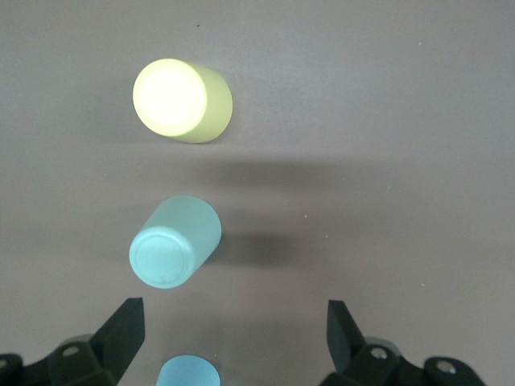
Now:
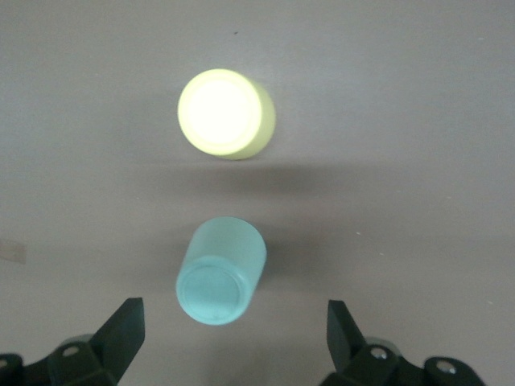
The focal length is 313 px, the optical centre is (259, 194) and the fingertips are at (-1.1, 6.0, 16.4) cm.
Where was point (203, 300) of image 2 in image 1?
[151, 264]
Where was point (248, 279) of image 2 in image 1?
[194, 250]
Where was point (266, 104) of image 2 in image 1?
[217, 93]
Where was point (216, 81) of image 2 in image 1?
[166, 70]
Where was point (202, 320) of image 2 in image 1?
[149, 282]
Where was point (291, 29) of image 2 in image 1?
[249, 25]
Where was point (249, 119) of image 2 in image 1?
[194, 105]
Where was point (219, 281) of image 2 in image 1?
[167, 249]
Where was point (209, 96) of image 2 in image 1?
[159, 82]
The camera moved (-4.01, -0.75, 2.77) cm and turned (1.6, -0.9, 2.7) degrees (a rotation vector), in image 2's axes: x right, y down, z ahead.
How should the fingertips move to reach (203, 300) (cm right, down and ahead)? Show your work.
In image 1: (151, 264)
Lens distortion: small
Corrected for the turn = (151, 264) rotated by (-1.6, 0.9, -2.7) degrees = (159, 278)
Shift in x = 159 - 203 = -44 px
Pixels from centre = 159 - 259 = -100 px
Depth = (focal length * move right - pixels from centre * move ahead) / shift = (313 * (-4.01) - (-100) * 2.77) / (-44) = (-1255.13 - (-277)) / (-44) = -978.13 / (-44) = 22.2 cm
Right of the camera = (x - centre x) * depth / focal length = (203 - 259) * 22.2 / 313 = -4.0 cm
Down from the camera = (y - centre y) * depth / focal length = (300 - 194) * 22.2 / 313 = 7.5 cm
Offset = (right, down, depth) - fingertips = (-4.0, 7.5, 22.2) - (-1.1, 6.0, 16.4) = (-2.9, 1.5, 5.8) cm
Is that point where the fingertips would close? no
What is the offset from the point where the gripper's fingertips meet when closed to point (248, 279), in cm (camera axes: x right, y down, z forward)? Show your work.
In image 1: (194, 250)
Lens distortion: small
Corrected for the turn = (194, 250) rotated by (-1.6, 0.9, -2.7) degrees = (202, 262)
Shift in x = 202 - 248 = -46 px
Pixels from centre = 202 - 259 = -57 px
Depth = (focal length * move right - pixels from centre * move ahead) / shift = (313 * (-4.01) - (-57) * 2.77) / (-46) = (-1255.13 - (-157.89)) / (-46) = -1097.24 / (-46) = 23.9 cm
Right of the camera = (x - centre x) * depth / focal length = (248 - 259) * 23.9 / 313 = -0.8 cm
Down from the camera = (y - centre y) * depth / focal length = (279 - 194) * 23.9 / 313 = 6.5 cm
Offset = (right, down, depth) - fingertips = (-0.8, 6.5, 23.9) - (-1.1, 6.0, 16.4) = (0.3, 0.5, 7.5) cm
Is that point where the fingertips would close? no
